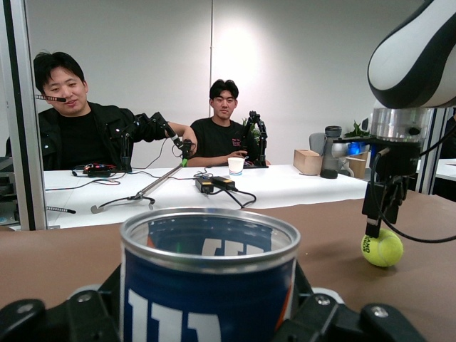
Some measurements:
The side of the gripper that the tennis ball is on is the right.
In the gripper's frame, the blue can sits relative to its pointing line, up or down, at 3.5 centimeters up.
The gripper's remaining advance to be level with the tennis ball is 30.2 centimeters.
